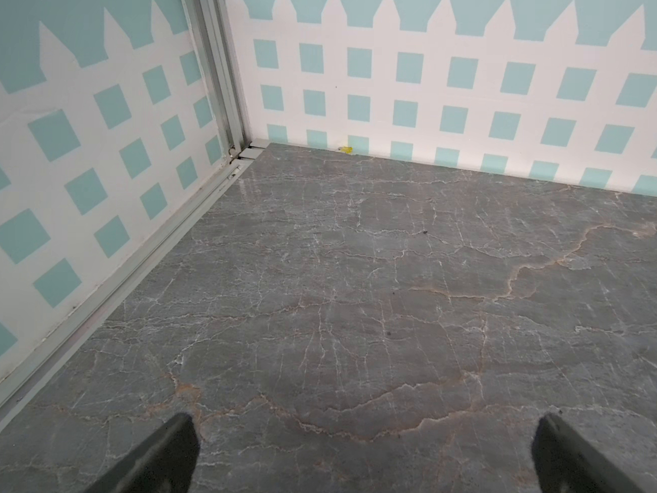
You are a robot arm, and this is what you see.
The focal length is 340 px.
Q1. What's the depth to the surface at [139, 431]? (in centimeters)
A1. approximately 20.7 cm

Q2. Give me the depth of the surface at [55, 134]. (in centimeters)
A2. approximately 29.5 cm

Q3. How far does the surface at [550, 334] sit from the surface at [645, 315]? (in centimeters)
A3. approximately 8.1 cm

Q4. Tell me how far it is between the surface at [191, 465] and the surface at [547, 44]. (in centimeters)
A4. approximately 42.9 cm

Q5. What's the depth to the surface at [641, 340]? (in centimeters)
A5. approximately 21.8 cm

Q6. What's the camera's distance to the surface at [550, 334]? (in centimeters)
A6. approximately 22.8 cm

